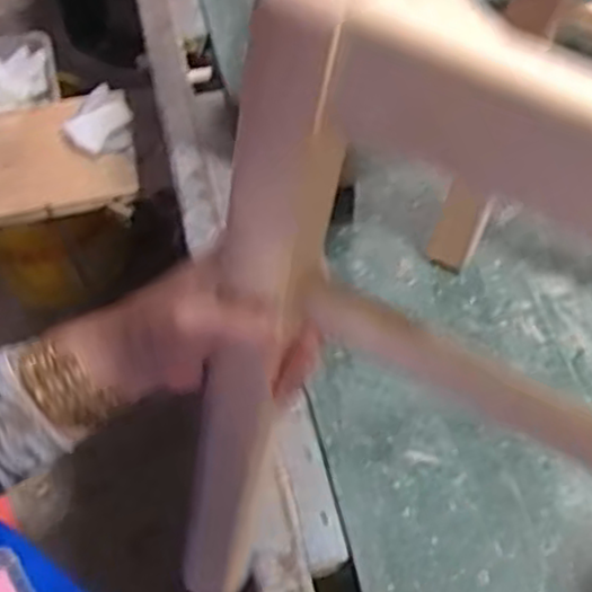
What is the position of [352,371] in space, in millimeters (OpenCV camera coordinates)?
(56, 74, 810)

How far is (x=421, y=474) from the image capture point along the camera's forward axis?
0.744m

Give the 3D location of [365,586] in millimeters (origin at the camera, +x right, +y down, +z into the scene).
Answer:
(59, 244, 701)

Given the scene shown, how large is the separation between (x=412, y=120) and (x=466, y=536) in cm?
50.5

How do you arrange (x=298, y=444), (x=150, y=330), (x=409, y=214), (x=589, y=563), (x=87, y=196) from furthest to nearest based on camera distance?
(x=87, y=196) > (x=409, y=214) > (x=298, y=444) > (x=589, y=563) > (x=150, y=330)

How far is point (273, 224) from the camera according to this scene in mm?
349

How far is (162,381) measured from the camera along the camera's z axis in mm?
436

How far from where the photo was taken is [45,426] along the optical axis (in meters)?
0.440

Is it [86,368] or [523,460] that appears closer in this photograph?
[86,368]

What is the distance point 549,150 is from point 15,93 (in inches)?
58.61

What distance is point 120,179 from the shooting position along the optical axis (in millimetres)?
1147

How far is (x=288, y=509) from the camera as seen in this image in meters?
0.748

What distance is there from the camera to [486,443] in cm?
75.7

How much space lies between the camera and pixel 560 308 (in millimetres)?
830

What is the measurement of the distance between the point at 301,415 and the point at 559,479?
0.797ft

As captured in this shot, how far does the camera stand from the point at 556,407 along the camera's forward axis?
34.5 cm

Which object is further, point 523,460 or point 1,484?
point 523,460

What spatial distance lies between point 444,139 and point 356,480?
1.659 feet

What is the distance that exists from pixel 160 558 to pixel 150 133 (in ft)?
2.566

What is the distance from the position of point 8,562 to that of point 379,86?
0.229 metres

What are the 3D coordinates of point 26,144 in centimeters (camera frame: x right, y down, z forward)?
(-38.1, -21.5, 118.2)

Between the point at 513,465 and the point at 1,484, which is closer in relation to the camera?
the point at 1,484

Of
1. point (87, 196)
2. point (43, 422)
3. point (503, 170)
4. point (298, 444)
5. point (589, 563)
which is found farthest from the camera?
point (87, 196)
